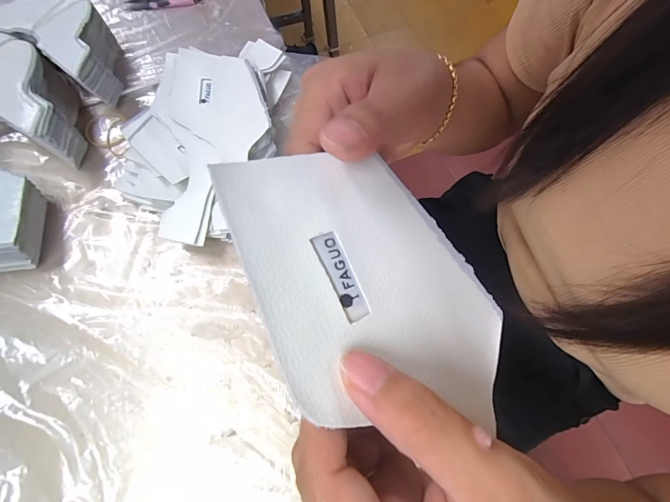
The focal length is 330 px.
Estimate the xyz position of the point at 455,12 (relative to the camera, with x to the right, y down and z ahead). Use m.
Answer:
(0.540, -1.068, 1.491)

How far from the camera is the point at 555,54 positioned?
24.0 cm

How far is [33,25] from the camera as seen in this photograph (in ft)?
1.223

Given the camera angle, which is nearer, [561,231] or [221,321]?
[561,231]

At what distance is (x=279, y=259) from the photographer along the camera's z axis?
0.115 m

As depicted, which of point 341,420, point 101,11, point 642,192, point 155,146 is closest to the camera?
point 341,420

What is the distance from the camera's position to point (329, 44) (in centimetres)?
113.8

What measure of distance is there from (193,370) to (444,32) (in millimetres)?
1700

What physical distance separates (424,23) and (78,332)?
5.603ft

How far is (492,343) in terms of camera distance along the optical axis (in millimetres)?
154

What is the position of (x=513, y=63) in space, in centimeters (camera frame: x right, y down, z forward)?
(14.8, -15.5, 27.6)

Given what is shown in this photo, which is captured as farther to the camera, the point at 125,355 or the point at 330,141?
the point at 125,355

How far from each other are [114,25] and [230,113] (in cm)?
24.1

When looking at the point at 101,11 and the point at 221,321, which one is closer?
the point at 221,321

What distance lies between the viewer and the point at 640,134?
17.3cm

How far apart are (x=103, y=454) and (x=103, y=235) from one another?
209 mm

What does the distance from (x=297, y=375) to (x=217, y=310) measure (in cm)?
25.8

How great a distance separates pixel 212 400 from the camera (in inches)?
12.24

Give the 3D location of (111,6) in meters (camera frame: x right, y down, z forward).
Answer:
(-0.304, -0.334, 0.454)

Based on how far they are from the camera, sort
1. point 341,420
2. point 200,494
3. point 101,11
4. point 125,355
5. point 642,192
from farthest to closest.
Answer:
point 101,11 > point 125,355 > point 200,494 > point 642,192 > point 341,420

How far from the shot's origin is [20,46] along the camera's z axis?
13.66 inches

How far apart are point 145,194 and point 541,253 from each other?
369 mm

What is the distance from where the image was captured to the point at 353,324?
0.121 meters
